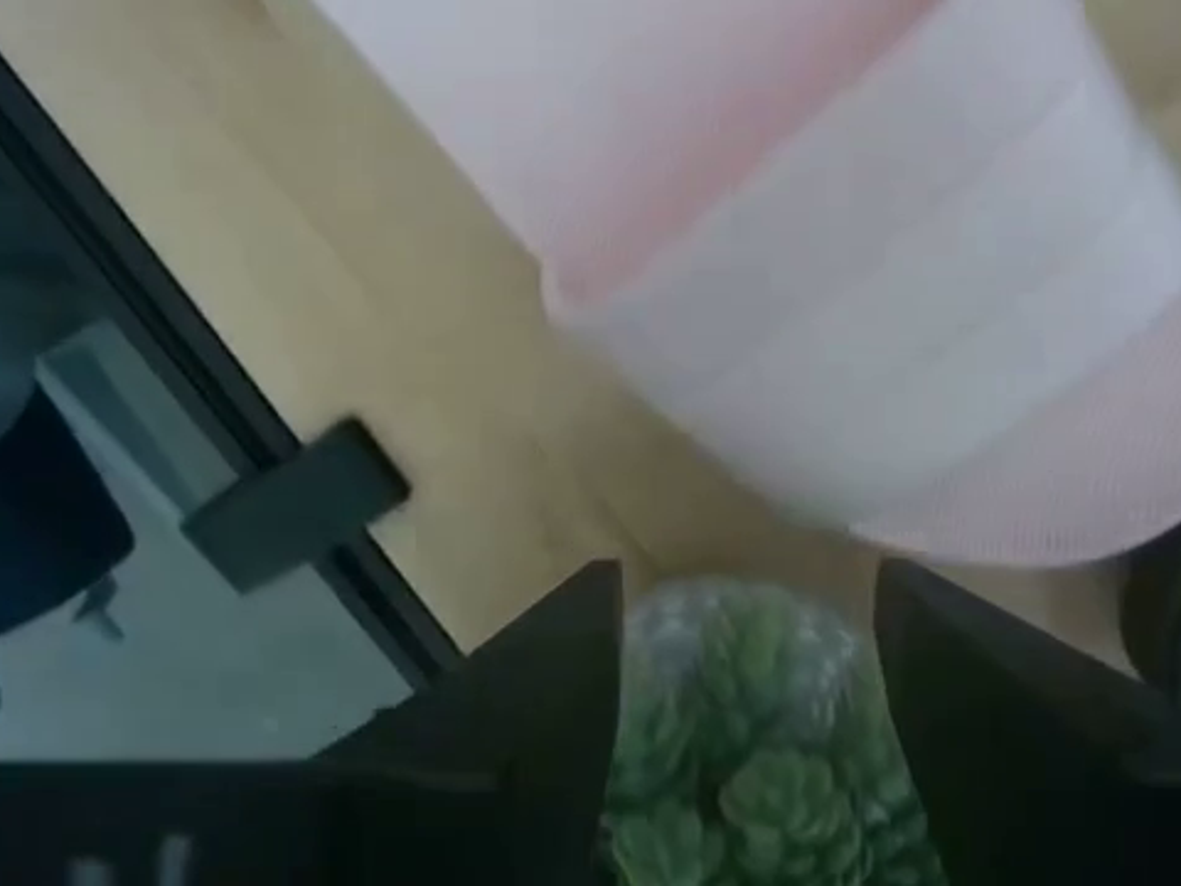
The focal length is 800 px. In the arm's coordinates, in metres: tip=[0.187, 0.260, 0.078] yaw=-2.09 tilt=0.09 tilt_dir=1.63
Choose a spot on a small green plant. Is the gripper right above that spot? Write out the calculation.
Small green plant: at (754, 742)
Spot straight below the gripper: (766, 456)
Error right in the picture ≈ -0.001 m
Error up in the picture ≈ -0.051 m
Picture right, in the arm's axes = (cos(yaw), sin(yaw)) = (cos(-2.09), sin(-2.09)) = (-0.496, -0.868)
Picture up, in the arm's axes = (-sin(yaw), cos(yaw)) = (0.868, -0.496)
Move = error right × picture right + error up × picture up = -0.001 × (-0.496, -0.868) + (-0.051) × (0.868, -0.496) = (-0.044, 0.026) m
New position = tip + move = (0.187, 0.260) + (-0.044, 0.026) = (0.143, 0.286) m
Length of the move = √((-0.044)² + 0.026²) = 0.051 m
Lined up (within 0.02 m)? 0.051 ≥ 0.02, so no
